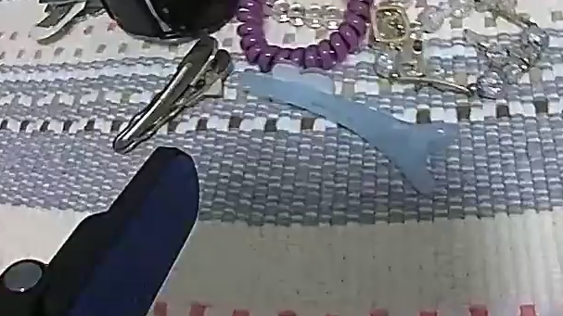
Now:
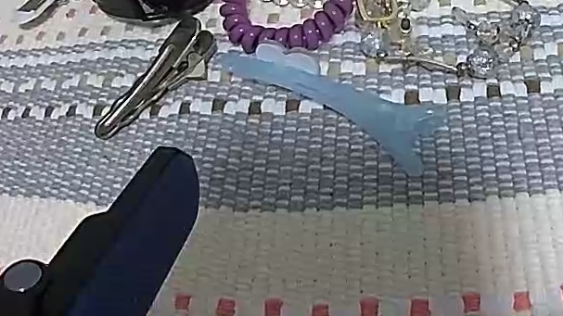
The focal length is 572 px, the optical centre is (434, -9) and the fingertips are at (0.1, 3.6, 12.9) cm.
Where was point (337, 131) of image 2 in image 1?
[350, 149]
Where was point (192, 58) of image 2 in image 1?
[209, 77]
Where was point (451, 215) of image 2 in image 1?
[460, 231]
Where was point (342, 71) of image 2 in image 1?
[356, 91]
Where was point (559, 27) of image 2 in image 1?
out of view
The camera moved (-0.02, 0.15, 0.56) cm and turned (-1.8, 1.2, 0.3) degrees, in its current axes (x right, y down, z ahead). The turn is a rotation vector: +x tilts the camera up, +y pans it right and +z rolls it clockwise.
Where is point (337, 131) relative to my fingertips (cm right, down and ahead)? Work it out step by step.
Same point in image 1: (350, 149)
Lens distortion: small
Without the rotation = (350, 149) rotated by (1.8, -1.2, -0.3) degrees = (339, 131)
Shift in x = 339 - 337 = 2 px, too small to triangulate
Depth by eye ≈ 17.1 cm
Right of the camera ≈ -3.0 cm
Down from the camera ≈ 4.3 cm
From the fingertips = (right, down, depth) - fingertips = (-3.0, 4.3, 17.1) - (0.1, 3.6, 12.9) = (-3.1, 0.7, 4.2) cm
Between the fingers? no
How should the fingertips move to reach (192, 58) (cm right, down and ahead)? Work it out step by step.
Same point in image 1: (209, 77)
Lens distortion: too large to triangulate
Depth by eye ≈ 19.1 cm
Right of the camera ≈ -8.7 cm
Down from the camera ≈ 2.4 cm
From the fingertips = (right, down, depth) - fingertips = (-8.7, 2.4, 19.1) - (0.1, 3.6, 12.9) = (-8.8, -1.2, 6.2) cm
Between the fingers? no
